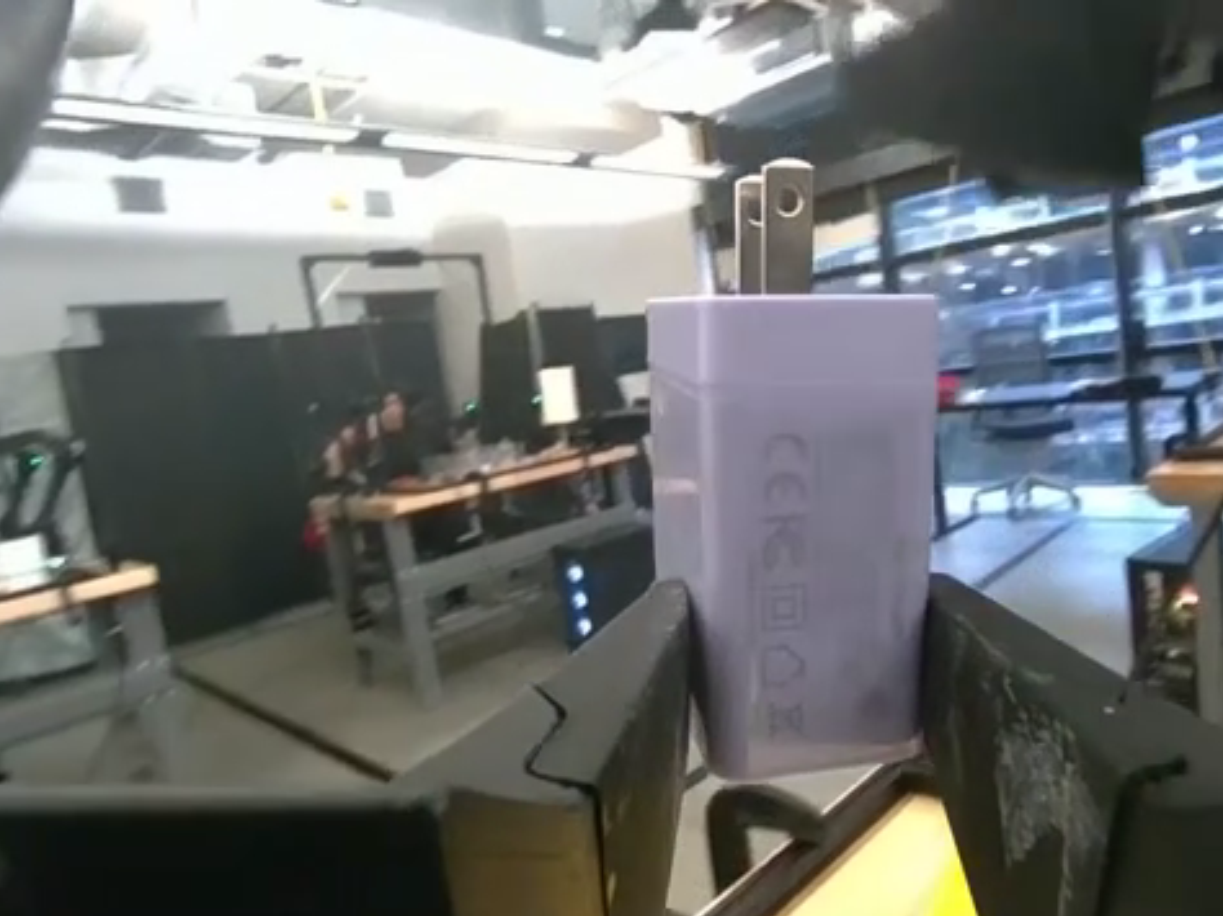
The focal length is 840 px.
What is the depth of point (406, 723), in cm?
304.5
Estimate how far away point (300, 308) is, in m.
4.307
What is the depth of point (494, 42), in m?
3.625
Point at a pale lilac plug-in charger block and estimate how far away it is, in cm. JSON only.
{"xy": [793, 519], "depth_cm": 9.1}
